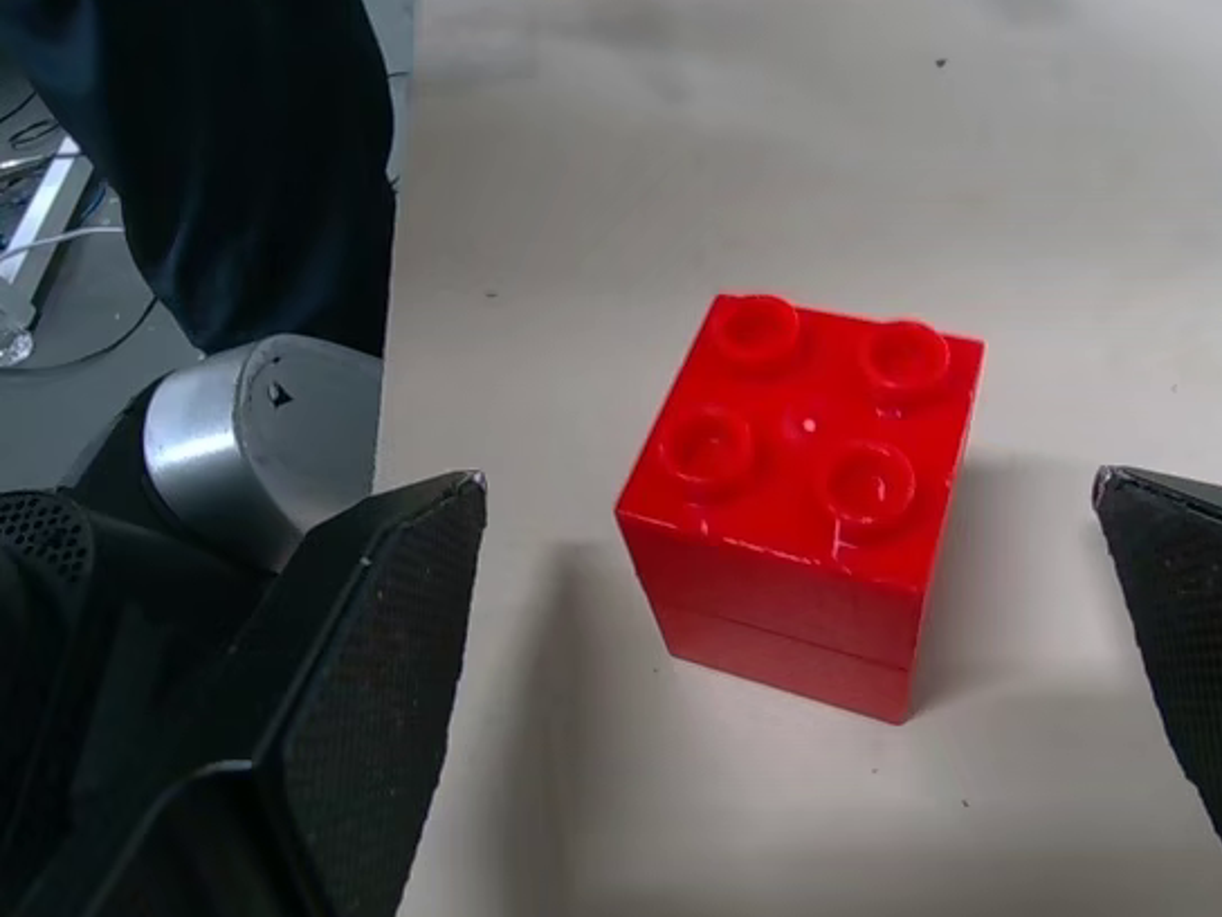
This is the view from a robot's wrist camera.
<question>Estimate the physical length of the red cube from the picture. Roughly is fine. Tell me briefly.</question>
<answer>Probably 0.04 m.</answer>
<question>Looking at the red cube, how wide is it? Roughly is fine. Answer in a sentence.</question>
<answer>It's about 0.03 m across.</answer>
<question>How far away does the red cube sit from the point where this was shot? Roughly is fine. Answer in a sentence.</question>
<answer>The depth is 0.08 m.</answer>
